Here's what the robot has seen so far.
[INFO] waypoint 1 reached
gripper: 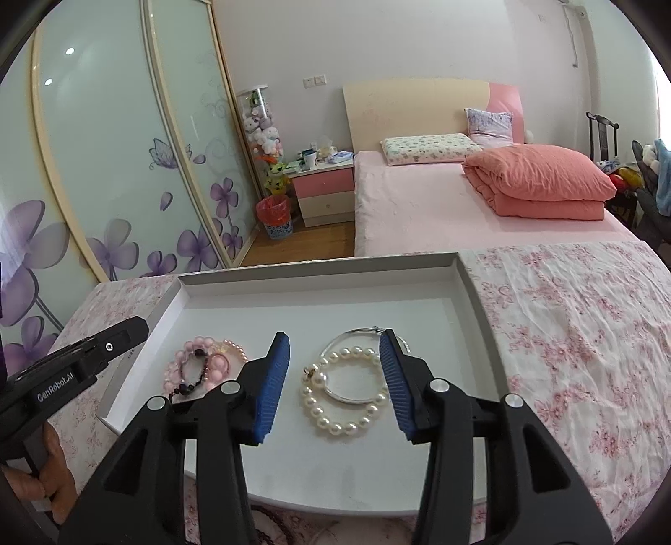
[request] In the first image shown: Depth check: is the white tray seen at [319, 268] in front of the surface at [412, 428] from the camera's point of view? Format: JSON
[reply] {"value": false}
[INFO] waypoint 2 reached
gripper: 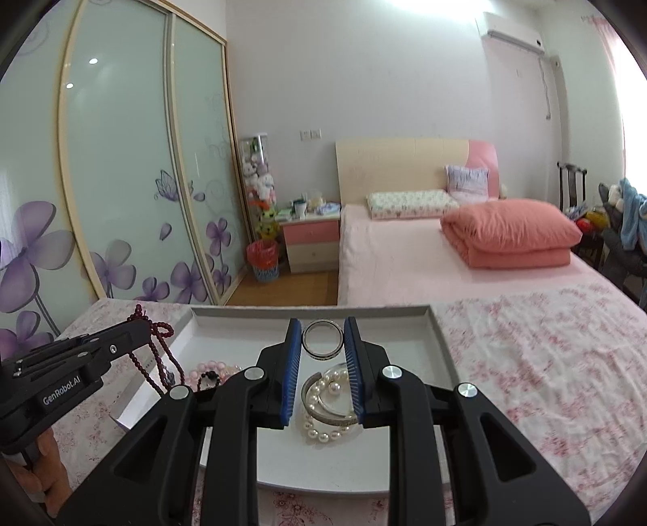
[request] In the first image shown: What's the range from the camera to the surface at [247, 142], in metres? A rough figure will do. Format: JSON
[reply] {"value_m": 1.92}
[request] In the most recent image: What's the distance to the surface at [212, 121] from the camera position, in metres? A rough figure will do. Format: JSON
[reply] {"value_m": 1.60}
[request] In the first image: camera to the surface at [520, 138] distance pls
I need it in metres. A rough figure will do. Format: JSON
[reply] {"value_m": 1.52}
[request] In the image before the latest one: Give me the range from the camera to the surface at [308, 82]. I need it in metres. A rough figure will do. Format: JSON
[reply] {"value_m": 1.61}
